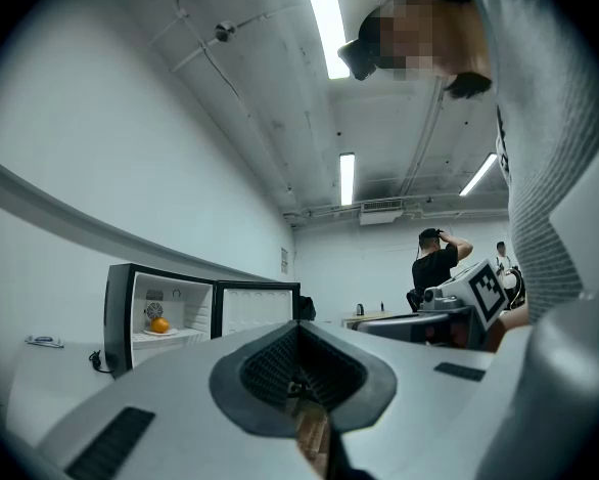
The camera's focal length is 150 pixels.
- proximity winner pixel <269, 131> vs the orange at <159, 324>: The orange at <159, 324>.
- proximity winner pixel <221, 203> vs pixel <297, 251>: Pixel <221, 203>.
- proximity winner pixel <226, 153> vs pixel <288, 240>: Pixel <226, 153>.
- proximity winner pixel <295, 252> vs pixel <411, 280>: Pixel <411, 280>.
